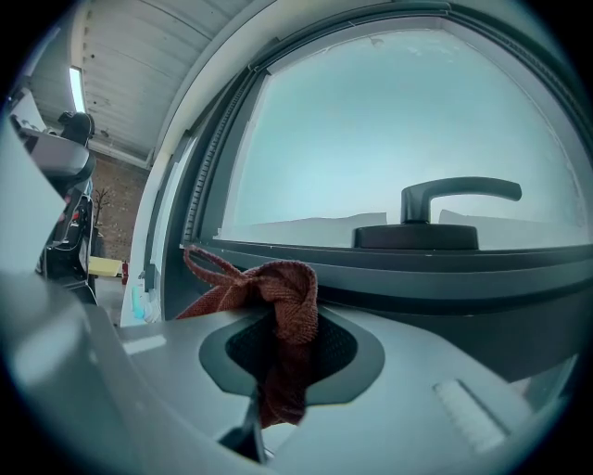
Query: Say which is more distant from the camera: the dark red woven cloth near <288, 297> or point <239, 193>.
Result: Point <239, 193>
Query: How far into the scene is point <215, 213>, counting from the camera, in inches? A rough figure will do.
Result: 13 in
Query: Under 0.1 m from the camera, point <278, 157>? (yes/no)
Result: No
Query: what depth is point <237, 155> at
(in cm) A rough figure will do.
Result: 37 cm
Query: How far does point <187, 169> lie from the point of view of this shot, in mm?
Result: 294 mm
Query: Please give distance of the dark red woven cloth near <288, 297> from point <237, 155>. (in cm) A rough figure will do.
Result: 43 cm
